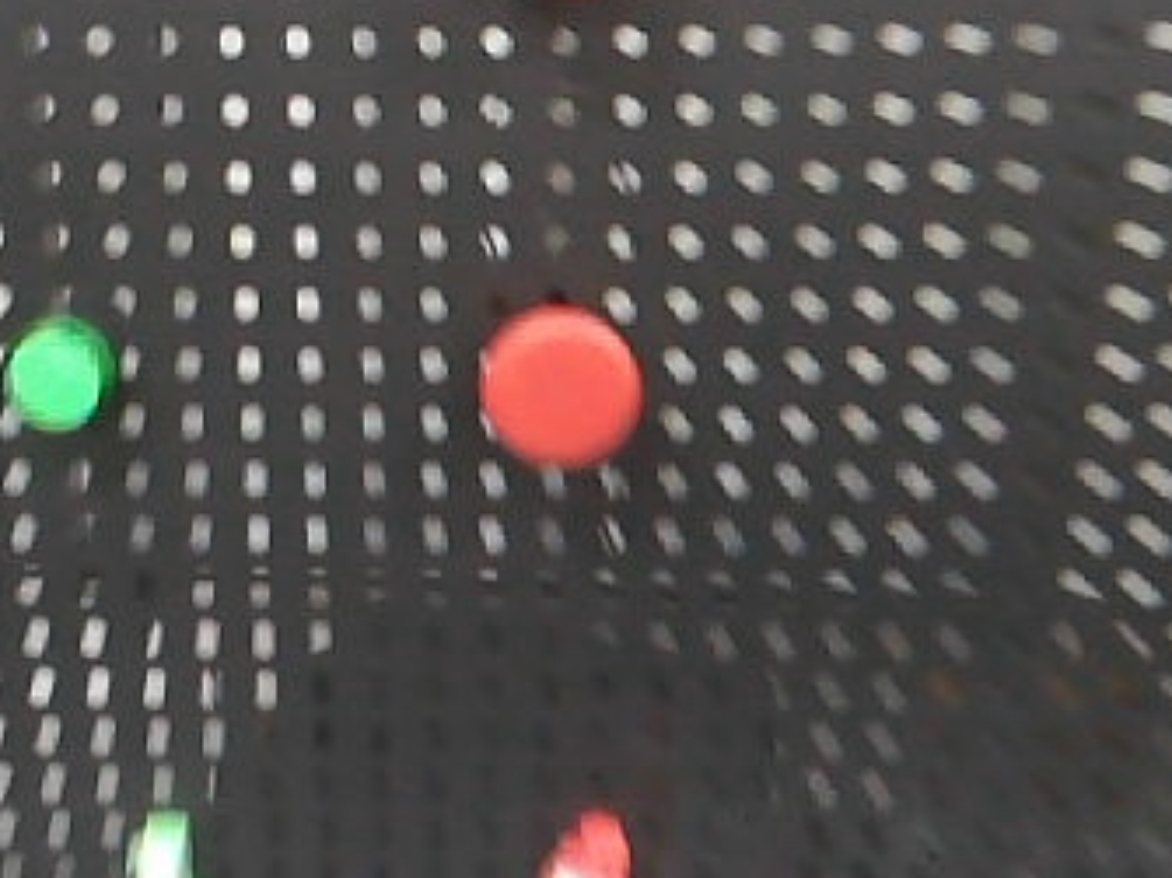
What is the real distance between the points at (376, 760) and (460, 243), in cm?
15.2
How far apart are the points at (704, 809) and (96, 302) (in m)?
0.221
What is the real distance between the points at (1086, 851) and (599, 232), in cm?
23.4
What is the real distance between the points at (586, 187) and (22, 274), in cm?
14.3
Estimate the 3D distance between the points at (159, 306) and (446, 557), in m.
0.101
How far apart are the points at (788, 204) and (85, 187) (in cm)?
17.4
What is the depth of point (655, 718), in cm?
48.7
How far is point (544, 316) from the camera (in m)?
0.433
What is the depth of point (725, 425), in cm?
44.7
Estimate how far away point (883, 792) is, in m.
0.496
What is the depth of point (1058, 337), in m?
0.438
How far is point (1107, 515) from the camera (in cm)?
46.1
